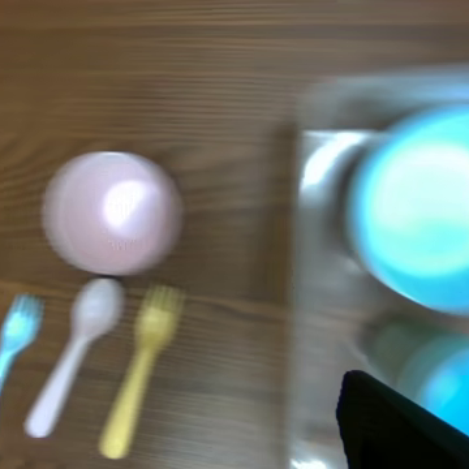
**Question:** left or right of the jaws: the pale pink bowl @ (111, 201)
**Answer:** left

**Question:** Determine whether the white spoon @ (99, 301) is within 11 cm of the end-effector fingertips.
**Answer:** no

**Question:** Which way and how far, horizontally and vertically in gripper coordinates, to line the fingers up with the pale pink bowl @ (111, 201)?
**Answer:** left by 3.8 cm / down by 2.5 cm

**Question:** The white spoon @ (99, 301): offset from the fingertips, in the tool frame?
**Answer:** left by 6.0 cm / down by 12.9 cm / forward by 21.8 cm

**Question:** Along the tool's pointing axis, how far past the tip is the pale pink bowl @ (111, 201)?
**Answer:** about 17.6 cm

